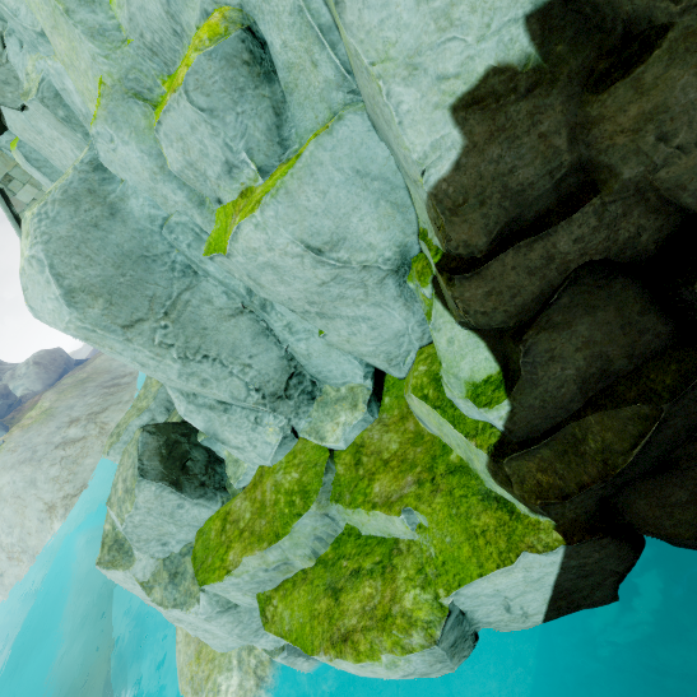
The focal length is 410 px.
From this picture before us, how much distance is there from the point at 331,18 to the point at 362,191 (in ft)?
4.77

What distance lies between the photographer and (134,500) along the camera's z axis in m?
7.38

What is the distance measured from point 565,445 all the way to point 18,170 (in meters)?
16.1

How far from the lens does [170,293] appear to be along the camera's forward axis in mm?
5784

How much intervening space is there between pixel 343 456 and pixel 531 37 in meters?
5.44

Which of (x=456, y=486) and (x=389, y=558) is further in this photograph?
(x=389, y=558)

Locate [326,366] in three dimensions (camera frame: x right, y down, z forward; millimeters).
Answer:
(-351, 287, 6644)

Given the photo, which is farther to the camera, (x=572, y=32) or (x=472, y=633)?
(x=472, y=633)

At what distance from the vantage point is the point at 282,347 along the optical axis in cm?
655

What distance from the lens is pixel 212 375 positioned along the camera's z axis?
6.17 metres

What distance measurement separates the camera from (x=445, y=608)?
465 cm

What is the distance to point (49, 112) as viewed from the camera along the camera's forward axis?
6150mm

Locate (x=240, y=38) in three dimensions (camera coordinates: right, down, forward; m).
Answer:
(-0.98, -2.80, 3.68)

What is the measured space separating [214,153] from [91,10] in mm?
2316

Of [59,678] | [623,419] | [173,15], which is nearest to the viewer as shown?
[623,419]

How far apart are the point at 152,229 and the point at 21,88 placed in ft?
15.2

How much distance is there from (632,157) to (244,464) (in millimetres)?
7250

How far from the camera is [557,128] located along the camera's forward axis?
2697mm

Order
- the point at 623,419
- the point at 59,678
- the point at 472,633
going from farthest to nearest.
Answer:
1. the point at 59,678
2. the point at 472,633
3. the point at 623,419

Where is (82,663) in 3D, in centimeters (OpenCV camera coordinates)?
(-1570, 1855, 2421)

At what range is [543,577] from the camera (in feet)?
14.8

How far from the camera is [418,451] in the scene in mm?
5628

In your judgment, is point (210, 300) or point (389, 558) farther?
point (210, 300)
